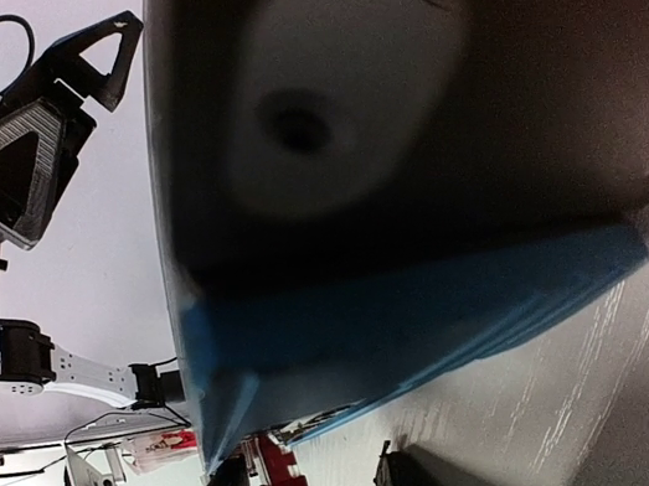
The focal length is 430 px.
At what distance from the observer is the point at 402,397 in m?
0.088

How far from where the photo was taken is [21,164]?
16.5 cm

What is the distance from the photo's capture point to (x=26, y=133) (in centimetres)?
15.4

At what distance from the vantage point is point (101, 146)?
711 millimetres

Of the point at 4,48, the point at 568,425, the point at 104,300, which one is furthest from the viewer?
the point at 104,300

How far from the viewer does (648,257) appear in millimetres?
35

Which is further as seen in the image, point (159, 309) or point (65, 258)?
point (159, 309)

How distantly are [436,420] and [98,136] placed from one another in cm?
80.1

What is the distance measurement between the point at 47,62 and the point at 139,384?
1.963ft

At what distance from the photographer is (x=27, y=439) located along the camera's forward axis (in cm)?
81.1

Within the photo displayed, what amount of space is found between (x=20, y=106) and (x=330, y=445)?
260 mm

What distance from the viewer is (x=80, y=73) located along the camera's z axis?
0.241 metres

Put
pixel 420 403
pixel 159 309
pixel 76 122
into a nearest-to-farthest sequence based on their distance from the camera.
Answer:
pixel 420 403, pixel 76 122, pixel 159 309

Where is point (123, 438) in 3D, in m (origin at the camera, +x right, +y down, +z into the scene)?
(-0.494, 0.477, 0.892)

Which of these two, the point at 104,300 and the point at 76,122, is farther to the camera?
the point at 104,300

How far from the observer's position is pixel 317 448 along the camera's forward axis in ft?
0.495

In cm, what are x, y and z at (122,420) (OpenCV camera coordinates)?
(-49.7, 43.5, 90.4)

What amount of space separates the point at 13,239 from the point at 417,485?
219 mm

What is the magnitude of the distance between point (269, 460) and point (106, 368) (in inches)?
25.61

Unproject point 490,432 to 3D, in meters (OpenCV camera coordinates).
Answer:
(0.027, 0.031, 0.062)

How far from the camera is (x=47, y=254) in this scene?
2.363 ft

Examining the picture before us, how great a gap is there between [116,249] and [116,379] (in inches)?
10.75

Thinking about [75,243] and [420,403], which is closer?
[420,403]
